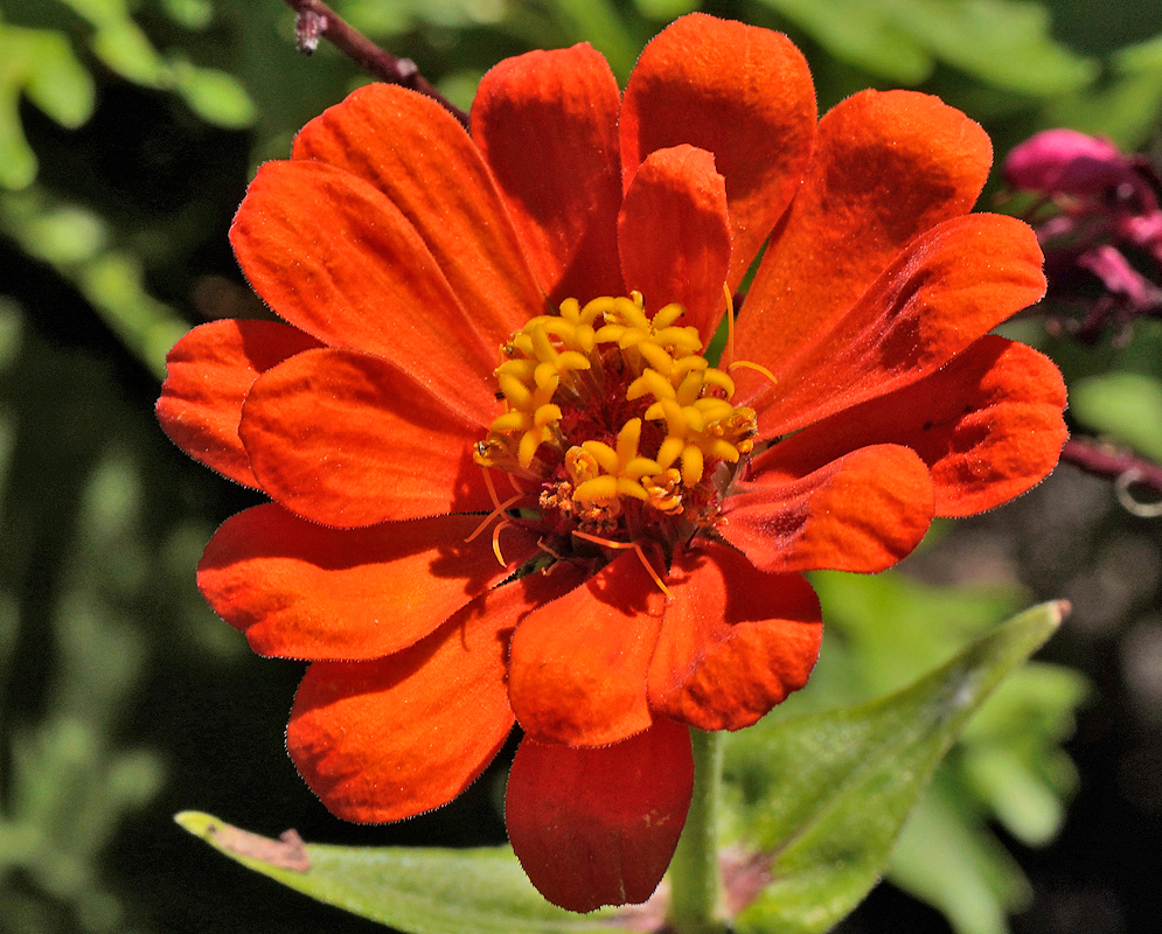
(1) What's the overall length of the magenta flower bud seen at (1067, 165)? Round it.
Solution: about 1 centimetre
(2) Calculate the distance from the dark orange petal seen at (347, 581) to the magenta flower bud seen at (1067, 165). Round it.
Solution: about 7 centimetres
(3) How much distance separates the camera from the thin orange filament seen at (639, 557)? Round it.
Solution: about 12 centimetres
